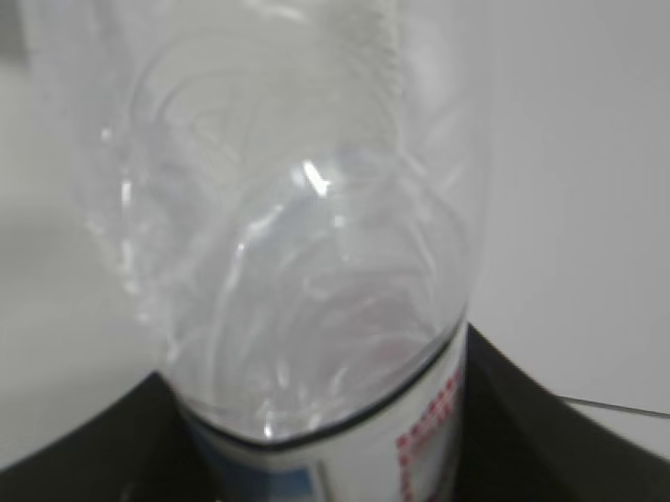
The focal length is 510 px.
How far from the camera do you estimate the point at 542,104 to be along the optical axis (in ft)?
0.980

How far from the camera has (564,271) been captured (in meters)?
0.295

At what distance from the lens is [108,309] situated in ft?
0.752

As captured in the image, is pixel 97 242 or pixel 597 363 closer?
pixel 97 242

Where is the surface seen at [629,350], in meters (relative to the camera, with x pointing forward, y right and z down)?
(0.279, 0.157, 0.063)

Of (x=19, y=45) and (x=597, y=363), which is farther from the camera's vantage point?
(x=597, y=363)

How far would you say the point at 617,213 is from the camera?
10.95 inches

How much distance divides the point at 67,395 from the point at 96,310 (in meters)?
0.036

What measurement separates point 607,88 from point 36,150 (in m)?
0.278

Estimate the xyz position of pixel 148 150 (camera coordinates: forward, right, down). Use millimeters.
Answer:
(242, -89, -39)

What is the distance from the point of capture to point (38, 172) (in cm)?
20.8

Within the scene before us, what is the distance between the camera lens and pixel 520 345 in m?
0.303

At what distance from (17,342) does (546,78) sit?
0.293 meters

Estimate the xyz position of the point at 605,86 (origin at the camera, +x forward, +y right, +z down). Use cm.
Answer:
(27.8, 14.4, -7.9)

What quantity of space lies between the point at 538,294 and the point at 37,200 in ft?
0.855

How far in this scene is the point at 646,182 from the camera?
269 millimetres

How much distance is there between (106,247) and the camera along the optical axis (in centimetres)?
22.9

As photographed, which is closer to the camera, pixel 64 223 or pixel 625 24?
pixel 64 223

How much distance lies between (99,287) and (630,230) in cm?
26.5

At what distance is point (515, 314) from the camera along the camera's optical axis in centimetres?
30.6

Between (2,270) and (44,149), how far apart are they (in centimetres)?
5.1
